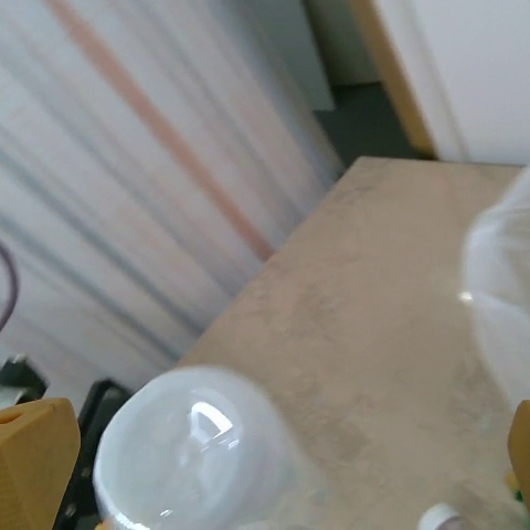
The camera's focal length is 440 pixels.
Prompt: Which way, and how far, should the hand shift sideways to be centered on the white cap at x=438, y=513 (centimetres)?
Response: 13.2 centimetres right

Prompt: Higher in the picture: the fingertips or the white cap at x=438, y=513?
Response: the fingertips

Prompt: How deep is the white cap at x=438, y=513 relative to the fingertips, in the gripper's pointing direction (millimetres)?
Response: roughly 180 millimetres

